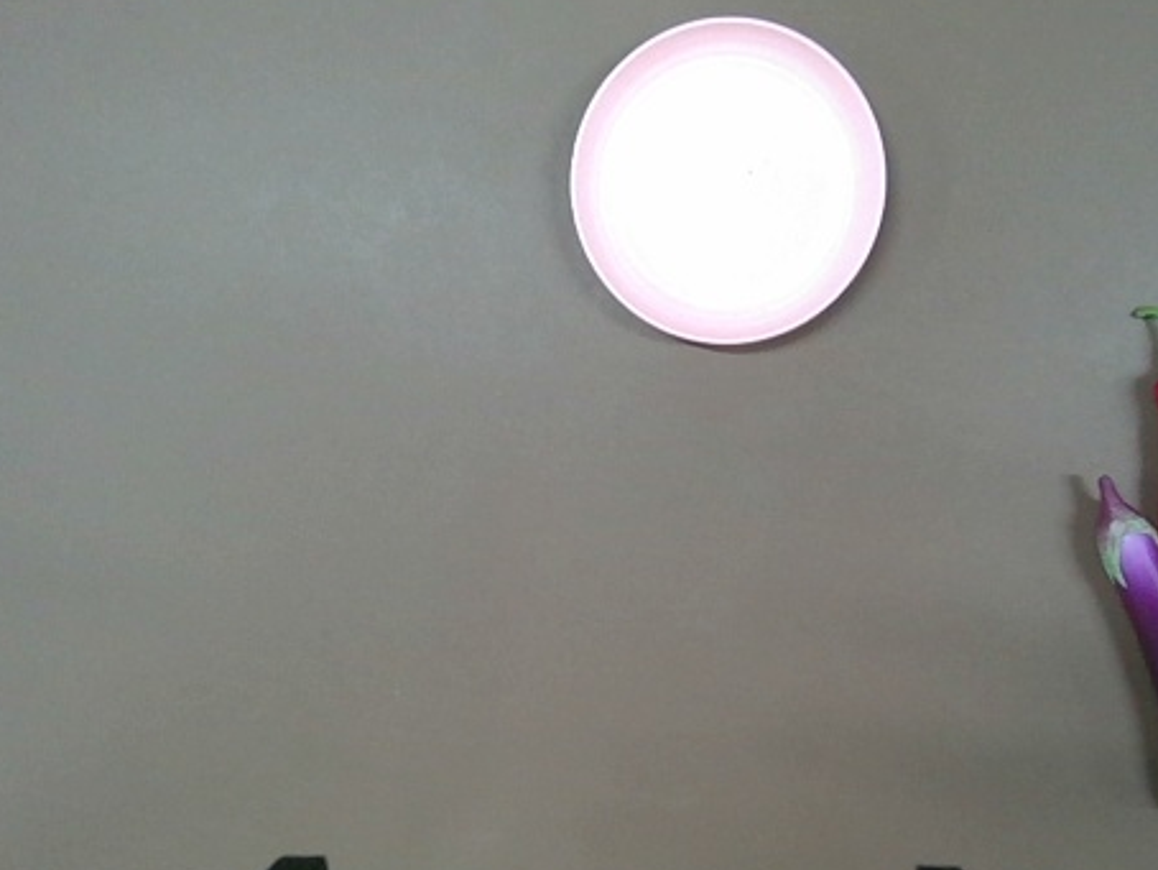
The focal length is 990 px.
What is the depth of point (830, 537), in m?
0.678
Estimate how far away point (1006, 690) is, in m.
0.691
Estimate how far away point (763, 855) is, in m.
0.716
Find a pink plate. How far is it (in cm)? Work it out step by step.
Pixel: (730, 154)
Endpoints: (728, 19), (728, 343)
Size in pixels = 343 - 19 = 324 px
Real size ~ 19.7 cm
Depth = focal length * real size / size in pixels = 990 * 19.7 / 324 = 60.2 cm
